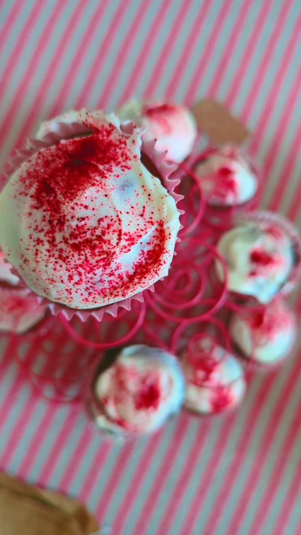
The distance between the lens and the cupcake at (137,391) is 384 mm.
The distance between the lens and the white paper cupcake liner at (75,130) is 306 mm.
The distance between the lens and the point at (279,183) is 473 mm.
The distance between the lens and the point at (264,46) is 487 mm.
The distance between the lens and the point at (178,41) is 482 mm.
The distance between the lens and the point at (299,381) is 464 mm.
